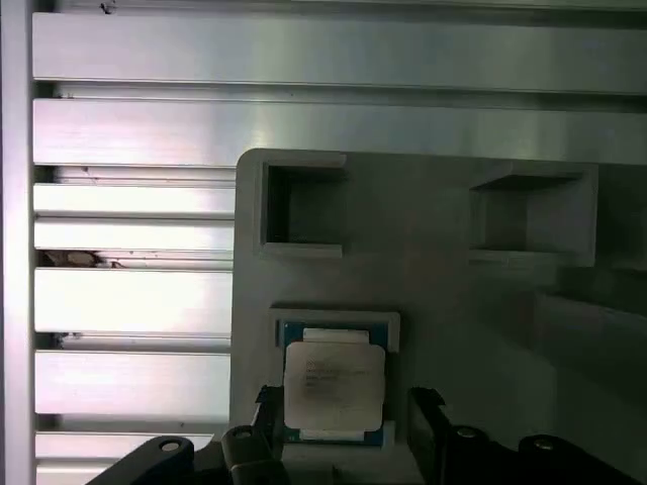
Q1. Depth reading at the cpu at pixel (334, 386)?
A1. 17 cm

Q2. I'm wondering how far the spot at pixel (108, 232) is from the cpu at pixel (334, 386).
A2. 13 cm

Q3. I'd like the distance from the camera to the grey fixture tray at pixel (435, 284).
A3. 18 cm

